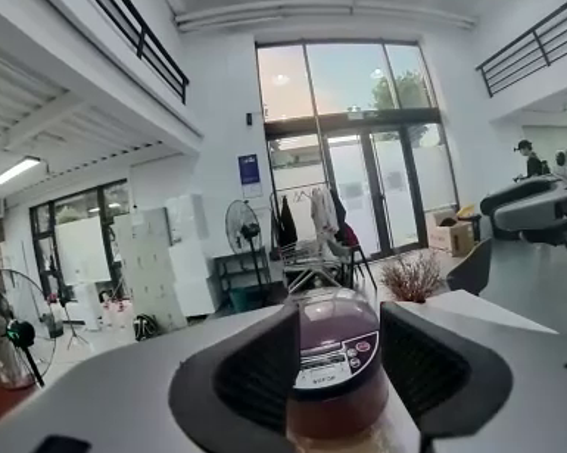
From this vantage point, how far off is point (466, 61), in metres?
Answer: 2.943 m
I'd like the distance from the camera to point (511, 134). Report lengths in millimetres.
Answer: 3011 mm
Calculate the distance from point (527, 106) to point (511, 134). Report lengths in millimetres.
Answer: 991 mm
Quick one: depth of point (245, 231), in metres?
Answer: 2.774 m
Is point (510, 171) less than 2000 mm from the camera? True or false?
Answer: false
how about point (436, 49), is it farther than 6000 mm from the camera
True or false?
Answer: false
